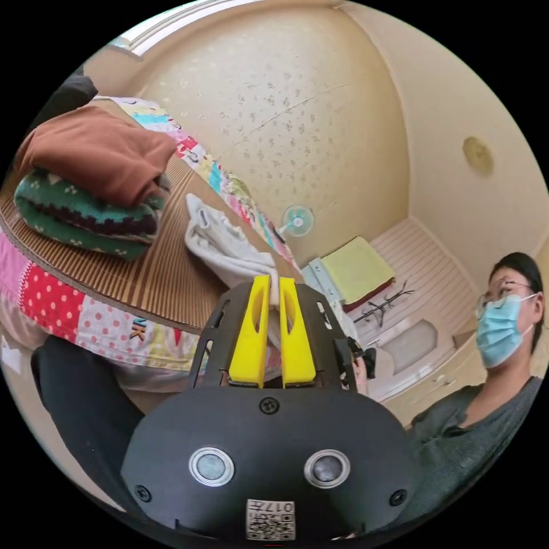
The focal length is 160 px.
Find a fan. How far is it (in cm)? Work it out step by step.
Pixel: (298, 220)
Opposite edges: (282, 216), (311, 227)
Size in the image = sqrt((311 - 282)^2 + (227 - 216)^2) = 31 px
Physical size: about 37.6 cm
Depth = focal length * physical size / size in the image = 160 * 37.6 / 31 = 194.1 cm
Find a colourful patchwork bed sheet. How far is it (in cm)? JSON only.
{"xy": [174, 349], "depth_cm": 24.1}
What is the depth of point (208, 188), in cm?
80.5
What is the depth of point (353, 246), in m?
2.78
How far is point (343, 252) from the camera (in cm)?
281.7
